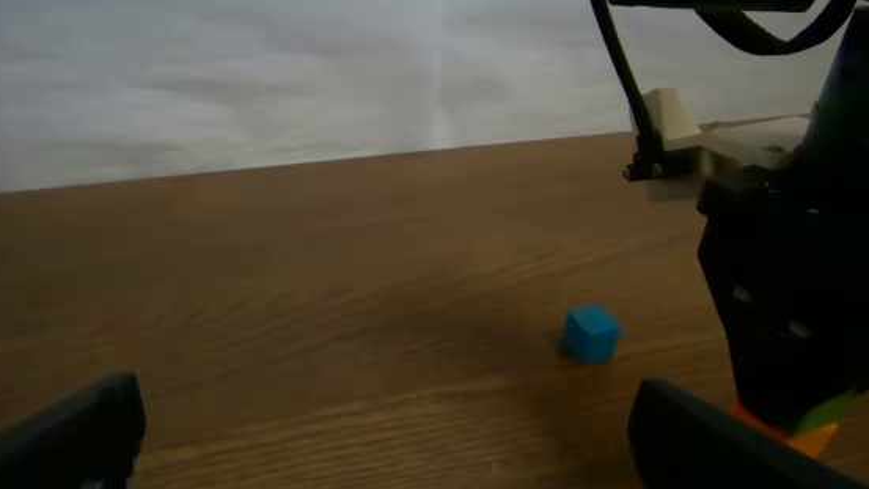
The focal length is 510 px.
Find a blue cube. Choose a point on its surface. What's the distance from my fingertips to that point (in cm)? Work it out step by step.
Where the fingertips would meet: pixel (382, 409), depth ≈ 9.7 cm
Blue cube: pixel (591, 332), depth ≈ 34.1 cm
Ahead = object depth - fingertip depth = 34.1 - 9.7 = 24.4 cm
Right of the fingertips ≈ 14.1 cm
Down from the fingertips ≈ 3.9 cm
Total distance = √(ahead² + right² + down²) = √(24.4² + 14.1² + 3.9²) = 28.4 cm
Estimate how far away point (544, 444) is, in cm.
29.5
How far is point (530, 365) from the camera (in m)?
0.349
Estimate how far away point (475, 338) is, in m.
0.373
